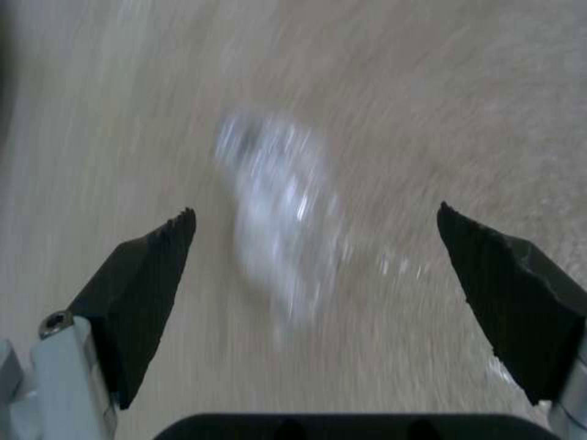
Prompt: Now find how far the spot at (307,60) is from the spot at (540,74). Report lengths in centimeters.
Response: ~17.7 centimeters

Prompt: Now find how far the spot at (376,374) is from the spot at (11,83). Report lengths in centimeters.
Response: ~45.3 centimeters

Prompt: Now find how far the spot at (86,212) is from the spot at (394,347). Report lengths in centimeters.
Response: ~31.7 centimeters

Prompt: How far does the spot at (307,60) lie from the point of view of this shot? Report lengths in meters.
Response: ~0.261 meters

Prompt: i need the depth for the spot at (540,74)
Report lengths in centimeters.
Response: ~21.9 centimeters

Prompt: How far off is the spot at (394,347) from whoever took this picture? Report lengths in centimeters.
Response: ~23.5 centimeters

